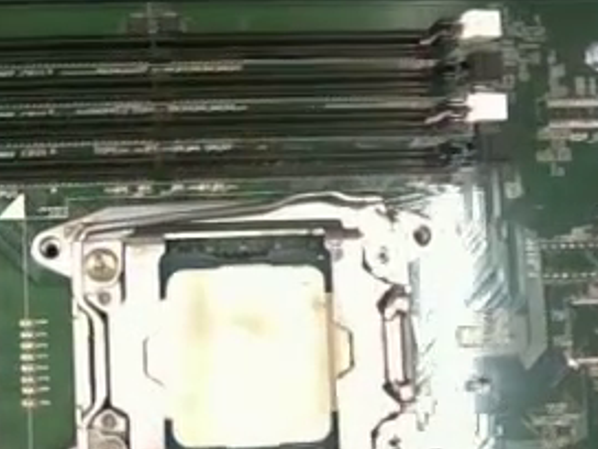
**Question:** Give the depth of the metal-framed socket at pixel column 97, row 373 relative to the camera. Give it in centimetres. Digits only.
**Answer:** 20.6

**Question:** Check whether the distance from the camera to point column 451, row 221 exceeds 10 centimetres. Yes or no?
**Answer:** Yes

**Question:** depth of point column 425, row 1
Give it in centimetres. Digits only.
**Answer:** 23.8

**Question:** Tell me how far into the scene point column 491, row 428 sits, measured from the camera. Give it in centimetres. Digits only.
**Answer:** 23.0

**Question:** Point column 159, row 53 — depth in centimetres? Digits only.
**Answer:** 22.1

**Question:** What distance separates point column 302, row 287 from the camera in centimetres? Digits only.
**Answer:** 21.6

**Question:** what is distance between the metal-framed socket at pixel column 97, row 373 and point column 289, row 111
Give it in centimetres. Digits only.
**Answer:** 8.2

**Question:** Find the depth of point column 399, row 201. Give it in centimetres. Digits only.
**Answer:** 23.1

